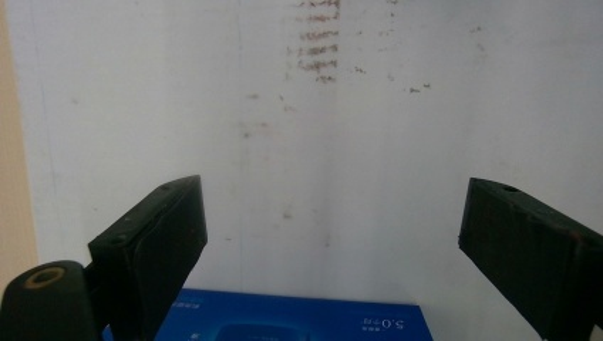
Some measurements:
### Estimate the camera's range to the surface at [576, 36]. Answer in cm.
roughly 21.9 centimeters

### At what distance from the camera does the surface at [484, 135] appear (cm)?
roughly 23.6 centimeters

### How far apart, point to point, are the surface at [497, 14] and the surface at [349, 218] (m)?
roughly 0.187 meters

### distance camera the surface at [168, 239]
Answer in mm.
roughly 75 millimeters

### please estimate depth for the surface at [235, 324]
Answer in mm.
roughly 239 millimeters

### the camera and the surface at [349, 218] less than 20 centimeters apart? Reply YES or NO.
NO

